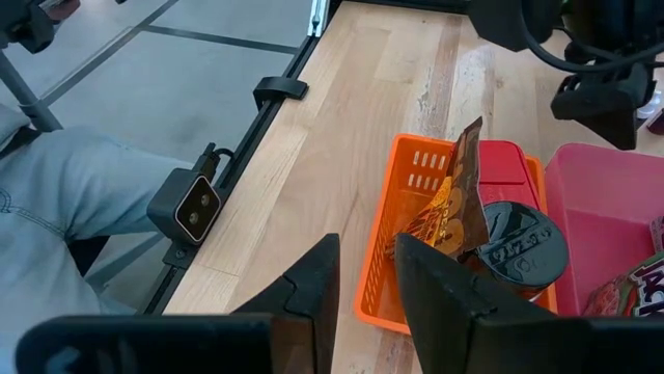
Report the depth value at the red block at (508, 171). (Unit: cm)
22.5cm

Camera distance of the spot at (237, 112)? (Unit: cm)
163.9cm

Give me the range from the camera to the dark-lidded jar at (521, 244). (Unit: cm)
15.4cm

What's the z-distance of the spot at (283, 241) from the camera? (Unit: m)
0.283m

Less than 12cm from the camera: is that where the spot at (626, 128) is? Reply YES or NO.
NO

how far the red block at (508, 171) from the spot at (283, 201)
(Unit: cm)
18.5cm

